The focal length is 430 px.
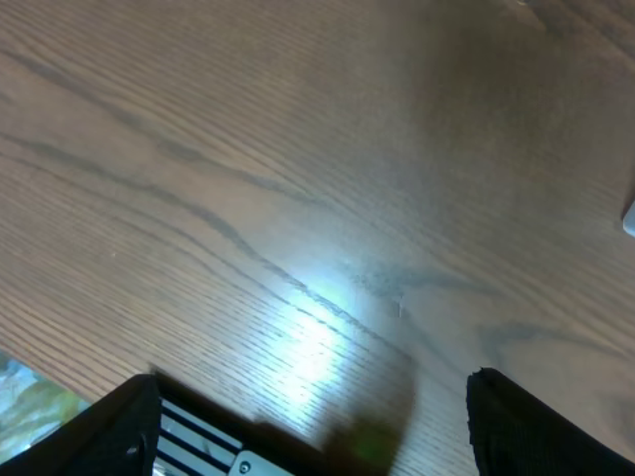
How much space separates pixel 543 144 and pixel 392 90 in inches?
4.58

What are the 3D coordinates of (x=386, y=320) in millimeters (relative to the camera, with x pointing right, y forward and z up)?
(55, 341, -66)

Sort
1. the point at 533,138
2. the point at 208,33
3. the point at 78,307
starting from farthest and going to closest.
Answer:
the point at 78,307
the point at 208,33
the point at 533,138

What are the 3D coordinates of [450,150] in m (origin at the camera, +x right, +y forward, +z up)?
(0.099, 0.317, 0.065)

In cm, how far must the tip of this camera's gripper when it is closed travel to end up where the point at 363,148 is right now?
25.7

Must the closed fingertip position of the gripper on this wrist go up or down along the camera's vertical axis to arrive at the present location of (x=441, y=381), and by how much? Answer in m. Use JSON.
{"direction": "down", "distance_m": 0.081}

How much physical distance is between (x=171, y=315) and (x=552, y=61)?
358 mm

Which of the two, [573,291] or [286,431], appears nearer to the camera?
[573,291]

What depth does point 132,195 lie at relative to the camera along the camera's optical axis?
0.367 metres

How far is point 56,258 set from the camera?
0.388 metres

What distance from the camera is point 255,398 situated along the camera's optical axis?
37.0 cm

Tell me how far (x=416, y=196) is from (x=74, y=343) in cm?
33.1

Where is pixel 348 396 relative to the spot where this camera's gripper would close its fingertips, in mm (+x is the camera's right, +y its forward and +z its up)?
(24, 260, -97)

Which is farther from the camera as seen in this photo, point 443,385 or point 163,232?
point 163,232

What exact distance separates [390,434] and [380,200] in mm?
193

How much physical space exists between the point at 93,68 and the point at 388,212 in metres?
0.271

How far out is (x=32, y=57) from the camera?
368 millimetres

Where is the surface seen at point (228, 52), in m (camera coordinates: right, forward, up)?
(-0.070, 0.338, 0.146)

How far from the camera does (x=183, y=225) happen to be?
1.189 feet

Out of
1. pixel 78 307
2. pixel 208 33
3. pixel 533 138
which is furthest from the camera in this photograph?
pixel 78 307

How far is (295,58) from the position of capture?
32.9 cm

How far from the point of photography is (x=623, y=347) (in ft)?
1.020

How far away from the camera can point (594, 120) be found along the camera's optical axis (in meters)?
0.296

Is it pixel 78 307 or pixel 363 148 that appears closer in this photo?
pixel 363 148

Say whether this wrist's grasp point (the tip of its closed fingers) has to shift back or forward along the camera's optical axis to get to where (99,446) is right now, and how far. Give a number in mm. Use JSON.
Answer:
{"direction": "back", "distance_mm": 23}

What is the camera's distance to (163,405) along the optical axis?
37.4 centimetres

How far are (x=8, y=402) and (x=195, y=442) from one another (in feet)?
0.982
